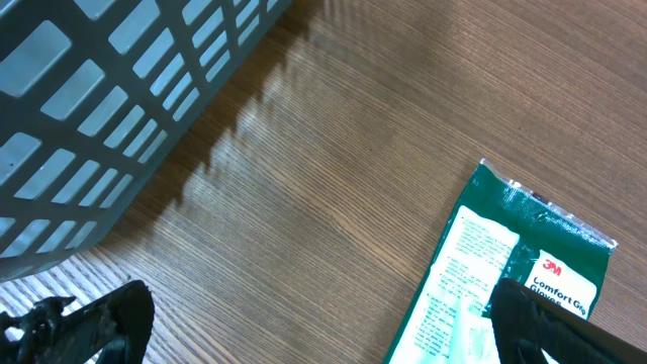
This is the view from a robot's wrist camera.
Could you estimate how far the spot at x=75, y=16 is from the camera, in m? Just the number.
0.115
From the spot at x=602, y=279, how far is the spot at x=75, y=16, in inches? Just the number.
14.9
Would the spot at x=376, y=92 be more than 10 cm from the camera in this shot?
Yes.
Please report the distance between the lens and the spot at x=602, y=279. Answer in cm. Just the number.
26.7
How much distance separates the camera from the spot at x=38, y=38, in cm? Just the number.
10.8
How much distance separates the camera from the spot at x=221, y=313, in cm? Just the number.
24.9
